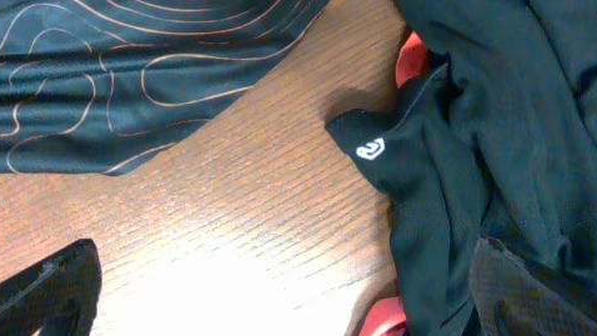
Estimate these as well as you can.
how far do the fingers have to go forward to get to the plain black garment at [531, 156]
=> 12.3 centimeters
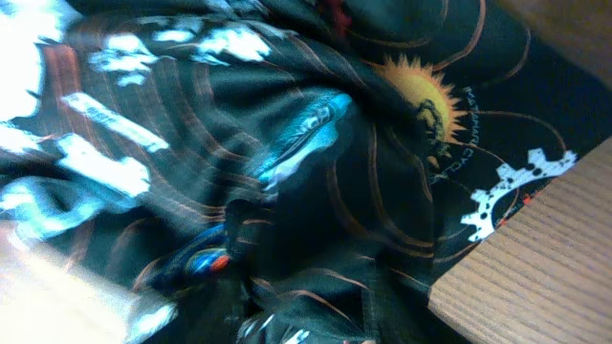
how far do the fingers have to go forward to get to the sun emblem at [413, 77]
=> 3.2 centimeters
